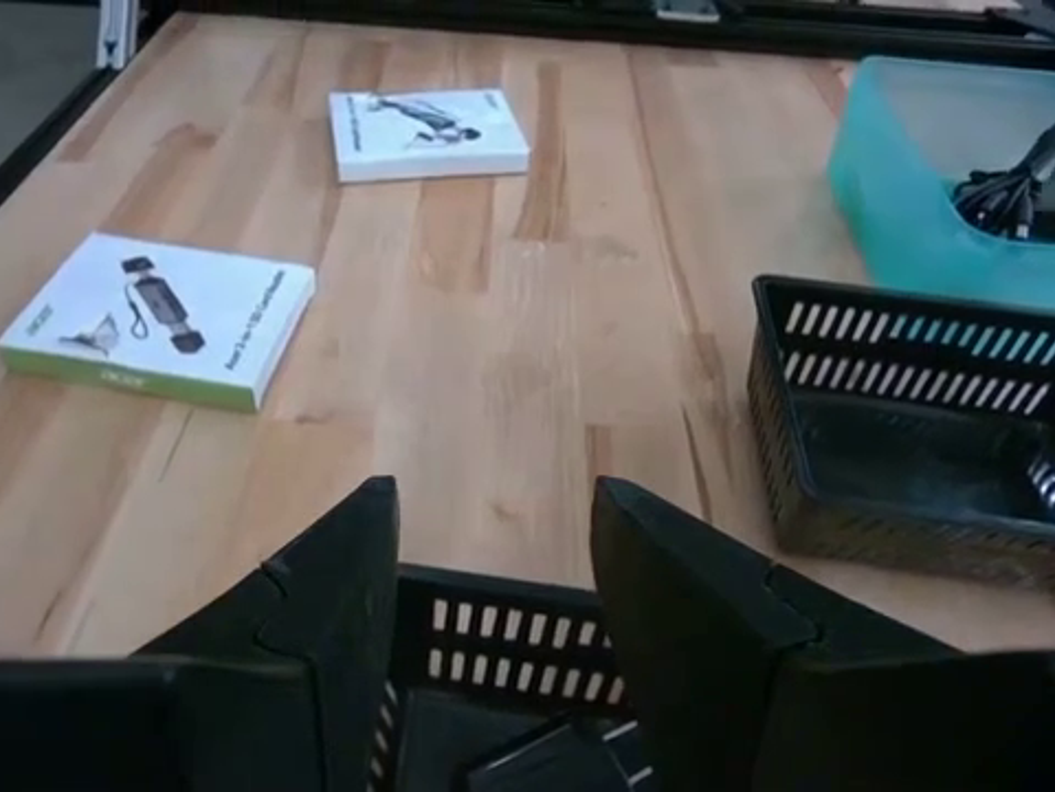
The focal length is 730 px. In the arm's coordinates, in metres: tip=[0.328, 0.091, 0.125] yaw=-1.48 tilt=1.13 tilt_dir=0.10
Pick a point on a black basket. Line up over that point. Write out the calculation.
Black basket: at (950, 414)
Going straight down, the gripper lands at: (491, 756)
Offset right in the picture ≈ 0.204 m
Offset up in the picture ≈ 0.147 m
Picture right, in the arm's axes = (cos(yaw), sin(yaw)) = (cos(-1.48), sin(-1.48)) = (0.091, -0.996)
Picture up, in the arm's axes = (-sin(yaw), cos(yaw)) = (0.996, 0.091)
Move = offset right * picture right + offset up * picture up = 0.204 * (0.091, -0.996) + 0.147 * (0.996, 0.091) = (0.165, -0.190) m
Goal = tip + move = (0.328, 0.091) + (0.165, -0.190) = (0.493, -0.099) m
Length of the move = sqrt(0.165^2 + (-0.190)^2) = 0.252 m
Lined up before moving (within 0.02 m)? 0.252 >= 0.02, so no
